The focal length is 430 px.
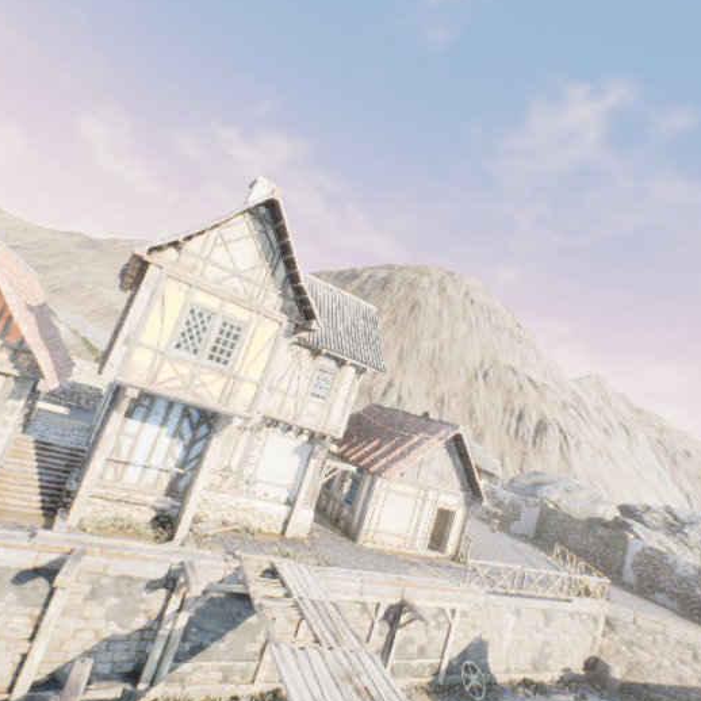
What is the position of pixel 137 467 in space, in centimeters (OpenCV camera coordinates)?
(-617, 339, 1310)

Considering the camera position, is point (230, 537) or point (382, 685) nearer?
point (382, 685)

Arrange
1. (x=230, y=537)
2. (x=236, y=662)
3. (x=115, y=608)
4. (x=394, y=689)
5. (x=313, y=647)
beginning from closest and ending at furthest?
(x=394, y=689)
(x=313, y=647)
(x=115, y=608)
(x=236, y=662)
(x=230, y=537)

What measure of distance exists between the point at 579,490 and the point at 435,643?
28.1 meters

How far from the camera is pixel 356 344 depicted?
58.3ft

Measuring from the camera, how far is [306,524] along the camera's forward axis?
17.2 m

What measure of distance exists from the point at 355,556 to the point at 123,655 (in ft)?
26.2

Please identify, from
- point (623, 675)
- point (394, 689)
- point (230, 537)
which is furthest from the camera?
point (623, 675)

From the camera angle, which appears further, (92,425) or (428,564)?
(428,564)

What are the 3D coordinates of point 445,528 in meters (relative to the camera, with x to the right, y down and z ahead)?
(4.70, 8.63, 21.08)

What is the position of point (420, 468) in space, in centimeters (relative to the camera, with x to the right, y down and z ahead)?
(322, 536, 1969)

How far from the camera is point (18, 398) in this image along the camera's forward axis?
38.0 ft

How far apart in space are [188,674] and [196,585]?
3.35 meters

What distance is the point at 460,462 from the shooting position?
2087cm

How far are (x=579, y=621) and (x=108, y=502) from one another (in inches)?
824

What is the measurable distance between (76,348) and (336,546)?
27.1m

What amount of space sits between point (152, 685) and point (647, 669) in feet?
73.9

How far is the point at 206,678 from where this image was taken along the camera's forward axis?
1212cm

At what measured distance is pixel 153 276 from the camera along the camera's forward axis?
11.2 meters

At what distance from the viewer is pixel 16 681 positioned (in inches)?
401

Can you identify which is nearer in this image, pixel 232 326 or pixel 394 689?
pixel 394 689

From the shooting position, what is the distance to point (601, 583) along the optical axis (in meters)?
21.2

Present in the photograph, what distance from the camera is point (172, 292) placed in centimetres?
1138
